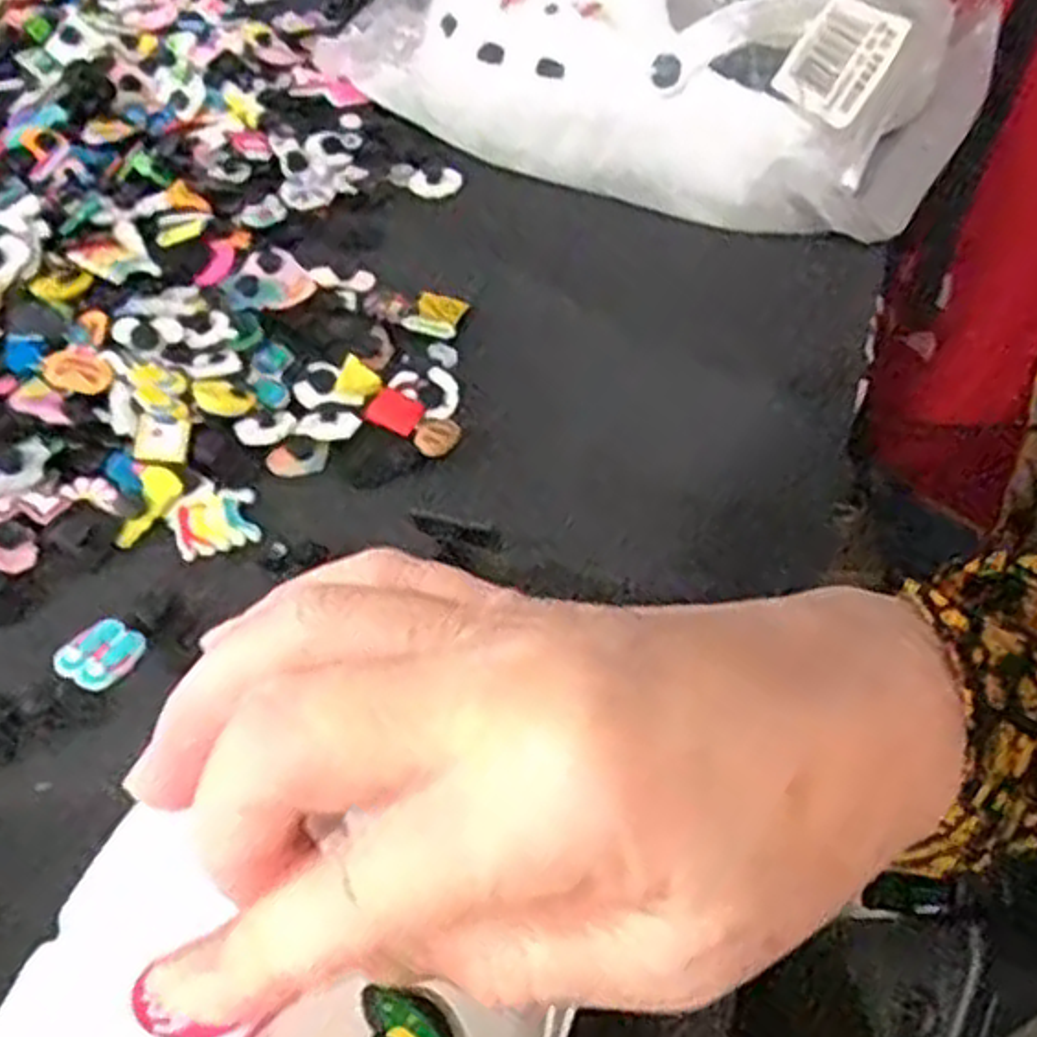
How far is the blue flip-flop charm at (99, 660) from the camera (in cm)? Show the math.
Edges: (67, 681), (138, 630)
True size ≈ 3.0 cm
Apparent size = √((138 − 67)² + (681 − 630)²) = 87 px
Focal length ≈ 1140 px
Distance from the camera = focal length × true size / apparent size = 1140 × 3.0 / 87 = 39.3 cm
